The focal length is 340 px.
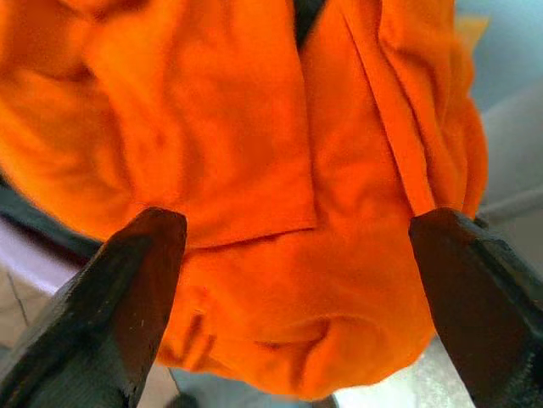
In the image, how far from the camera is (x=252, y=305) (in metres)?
0.138

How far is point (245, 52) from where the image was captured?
0.455 feet

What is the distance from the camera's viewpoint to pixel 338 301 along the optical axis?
0.139 m

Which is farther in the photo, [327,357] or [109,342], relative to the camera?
[327,357]

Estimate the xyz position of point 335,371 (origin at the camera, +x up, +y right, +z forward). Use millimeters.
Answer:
(-71, 27, 143)

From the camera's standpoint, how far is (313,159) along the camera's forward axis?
147 mm

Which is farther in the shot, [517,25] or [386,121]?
[517,25]

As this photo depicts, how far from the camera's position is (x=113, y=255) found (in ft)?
0.226

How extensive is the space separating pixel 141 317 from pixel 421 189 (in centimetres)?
12.1

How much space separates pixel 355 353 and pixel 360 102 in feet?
0.350

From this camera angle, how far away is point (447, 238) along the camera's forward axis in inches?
3.22

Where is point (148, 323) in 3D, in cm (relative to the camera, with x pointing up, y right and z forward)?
(-2.7, -2.7, 7.5)

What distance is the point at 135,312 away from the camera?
6.7 cm

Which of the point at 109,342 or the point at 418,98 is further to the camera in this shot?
the point at 418,98

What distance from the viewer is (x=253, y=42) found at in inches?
5.45

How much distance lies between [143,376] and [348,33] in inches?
5.74

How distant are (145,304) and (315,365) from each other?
0.096m
